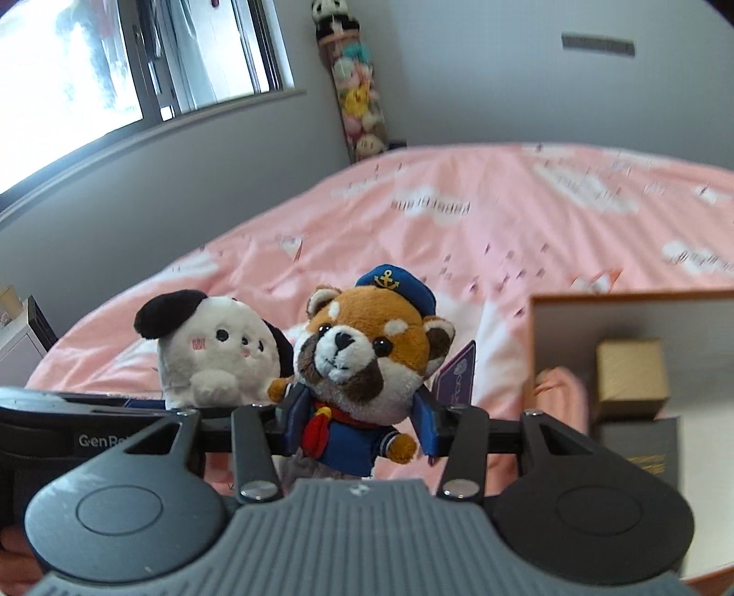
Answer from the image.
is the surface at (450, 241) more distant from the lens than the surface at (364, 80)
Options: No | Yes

No

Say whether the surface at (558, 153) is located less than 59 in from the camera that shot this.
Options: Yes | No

Yes

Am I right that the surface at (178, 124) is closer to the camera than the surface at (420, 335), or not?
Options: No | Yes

No

